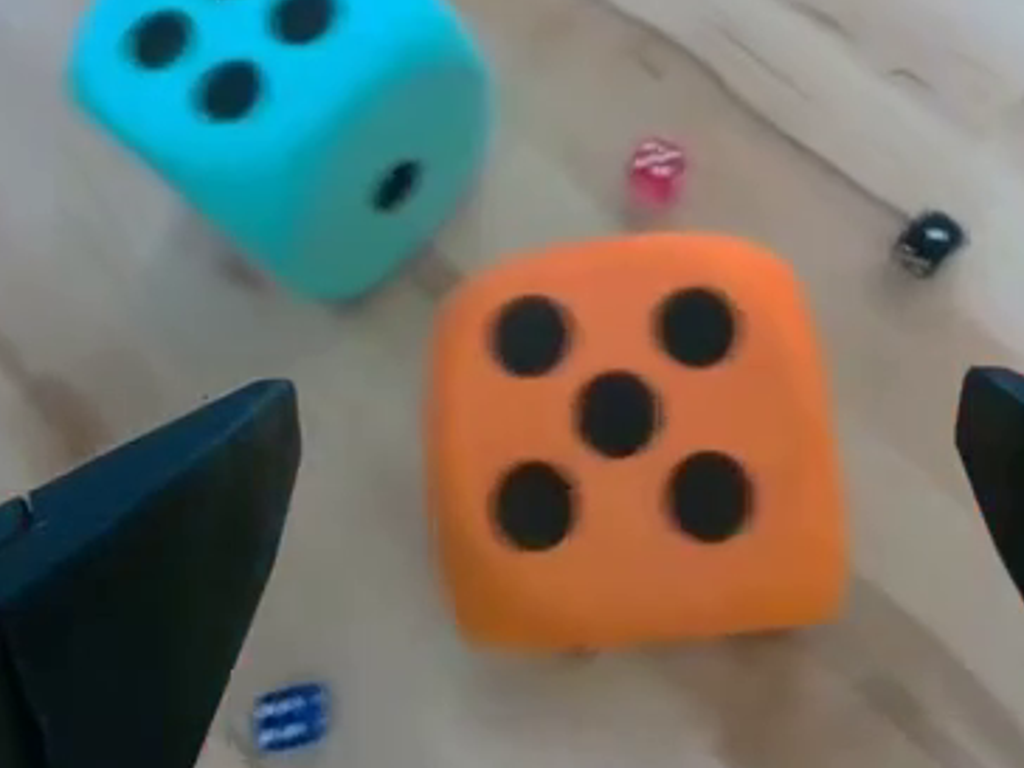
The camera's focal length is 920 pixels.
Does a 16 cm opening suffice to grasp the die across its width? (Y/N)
Y.
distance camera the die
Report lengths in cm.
17.3 cm.
